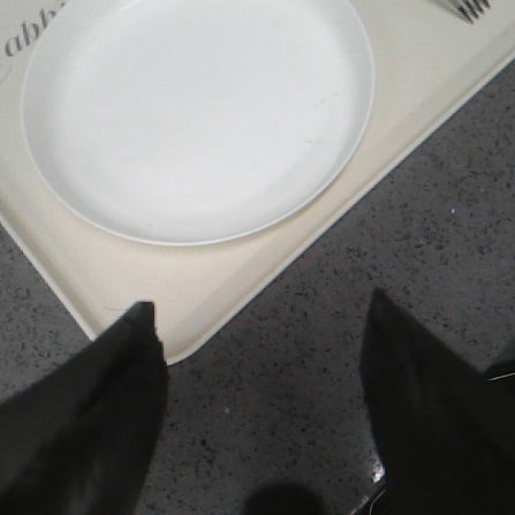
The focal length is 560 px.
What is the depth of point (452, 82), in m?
0.306
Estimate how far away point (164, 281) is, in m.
0.277
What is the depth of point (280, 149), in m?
0.297
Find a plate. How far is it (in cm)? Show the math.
Pixel: (196, 95)
Endpoints: (22, 103), (371, 103)
Size in pixels = 371 − 22 = 349 px
Actual size ≈ 18.3 cm
Distance from the camera = focal length × actual size / size in pixels = 560 × 18.3 / 349 = 29.4 cm
